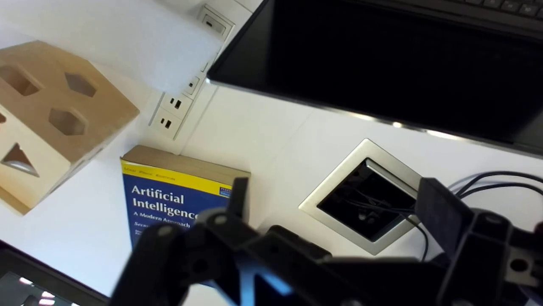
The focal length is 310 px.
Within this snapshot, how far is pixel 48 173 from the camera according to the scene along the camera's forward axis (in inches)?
14.08

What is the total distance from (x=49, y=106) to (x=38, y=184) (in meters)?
0.099

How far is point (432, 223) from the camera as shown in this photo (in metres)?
0.143

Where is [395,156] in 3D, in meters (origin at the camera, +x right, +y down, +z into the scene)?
(0.163, 0.002, 0.416)

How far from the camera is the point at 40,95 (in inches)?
13.70

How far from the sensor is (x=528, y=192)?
16.26 inches

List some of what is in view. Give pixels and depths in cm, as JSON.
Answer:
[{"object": "lid", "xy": [390, 72], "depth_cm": 21.4}]

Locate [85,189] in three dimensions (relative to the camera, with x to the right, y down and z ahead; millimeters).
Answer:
(-333, 63, 552)

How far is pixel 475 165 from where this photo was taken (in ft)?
1.326

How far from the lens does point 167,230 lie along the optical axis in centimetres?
10.6

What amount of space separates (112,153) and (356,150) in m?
0.377

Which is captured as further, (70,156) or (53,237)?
(53,237)

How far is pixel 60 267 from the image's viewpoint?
27.22 inches

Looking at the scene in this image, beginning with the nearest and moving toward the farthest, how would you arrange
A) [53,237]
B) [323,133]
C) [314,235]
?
1. [323,133]
2. [314,235]
3. [53,237]

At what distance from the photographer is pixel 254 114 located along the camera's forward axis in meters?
0.419

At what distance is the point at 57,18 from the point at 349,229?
1.509 ft

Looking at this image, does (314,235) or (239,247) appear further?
(314,235)

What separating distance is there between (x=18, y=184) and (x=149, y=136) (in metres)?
0.166
